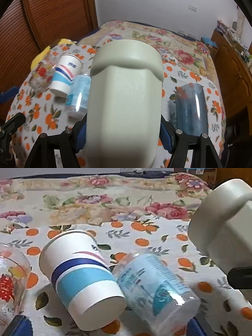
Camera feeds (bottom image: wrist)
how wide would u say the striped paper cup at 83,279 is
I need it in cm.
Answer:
5.5cm
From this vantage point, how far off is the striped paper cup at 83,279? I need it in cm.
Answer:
20.9cm
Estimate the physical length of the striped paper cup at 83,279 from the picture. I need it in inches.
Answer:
4.0in
